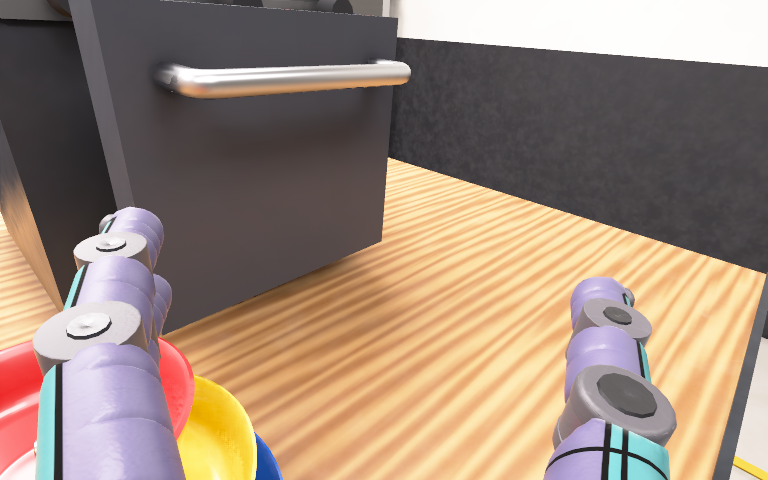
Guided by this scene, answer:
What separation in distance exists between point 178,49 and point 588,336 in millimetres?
354

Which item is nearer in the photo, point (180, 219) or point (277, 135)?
point (180, 219)

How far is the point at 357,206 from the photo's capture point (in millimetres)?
542

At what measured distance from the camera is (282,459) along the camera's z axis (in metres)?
0.35

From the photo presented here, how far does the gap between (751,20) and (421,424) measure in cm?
213.9

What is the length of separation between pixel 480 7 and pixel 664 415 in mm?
2711

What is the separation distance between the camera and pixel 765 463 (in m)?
1.35

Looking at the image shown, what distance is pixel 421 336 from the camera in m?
0.50

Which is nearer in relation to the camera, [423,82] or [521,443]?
[521,443]

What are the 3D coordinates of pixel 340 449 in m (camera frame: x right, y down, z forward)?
(-0.037, 0.176, 0.363)

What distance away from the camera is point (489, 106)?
99.17 inches

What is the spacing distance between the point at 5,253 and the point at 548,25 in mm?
2344

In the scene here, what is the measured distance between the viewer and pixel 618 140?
210.6 centimetres

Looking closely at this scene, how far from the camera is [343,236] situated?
54.3 cm

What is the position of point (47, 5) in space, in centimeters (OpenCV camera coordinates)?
(-28.2, -19.7, 36.2)

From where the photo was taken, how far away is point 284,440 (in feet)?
1.21

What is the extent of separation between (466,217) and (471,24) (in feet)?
6.68

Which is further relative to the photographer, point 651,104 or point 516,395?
point 651,104

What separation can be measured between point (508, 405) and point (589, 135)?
2.12m

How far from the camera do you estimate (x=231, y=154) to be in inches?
15.36

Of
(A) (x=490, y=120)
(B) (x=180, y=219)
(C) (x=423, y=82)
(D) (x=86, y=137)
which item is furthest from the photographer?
(C) (x=423, y=82)

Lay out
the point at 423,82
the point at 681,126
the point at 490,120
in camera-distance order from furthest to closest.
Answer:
the point at 423,82, the point at 490,120, the point at 681,126

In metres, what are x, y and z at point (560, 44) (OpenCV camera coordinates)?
(0.883, -0.978, 2.157)
